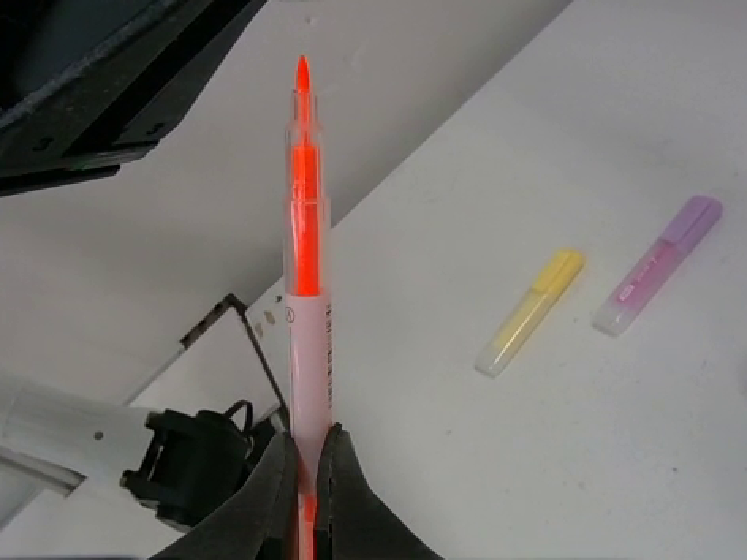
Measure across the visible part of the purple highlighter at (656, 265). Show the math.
Real size ≈ 11.8 cm
Edges: (602, 330), (713, 198)
Size in the image = √((713 - 602)² + (330 - 198)²) = 172 px
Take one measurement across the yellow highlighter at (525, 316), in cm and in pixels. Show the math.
Real size ≈ 11.8 cm
Edges: (483, 372), (575, 251)
Size in the image = √((575 - 483)² + (372 - 251)²) = 152 px
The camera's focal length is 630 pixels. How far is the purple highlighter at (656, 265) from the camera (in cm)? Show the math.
Depth = focal length · real size / size in the image = 630 · 11.8 / 172 = 43.2 cm
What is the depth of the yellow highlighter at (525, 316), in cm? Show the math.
Depth = focal length · real size / size in the image = 630 · 11.8 / 152 = 48.9 cm
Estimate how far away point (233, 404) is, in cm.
60.7
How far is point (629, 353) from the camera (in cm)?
43.1
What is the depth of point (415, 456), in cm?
49.9
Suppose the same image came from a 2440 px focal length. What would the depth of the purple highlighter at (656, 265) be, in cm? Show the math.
Depth = focal length · real size / size in the image = 2440 · 11.8 / 172 = 167.4 cm
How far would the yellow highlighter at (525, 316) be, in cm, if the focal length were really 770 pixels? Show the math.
Depth = focal length · real size / size in the image = 770 · 11.8 / 152 = 59.8 cm
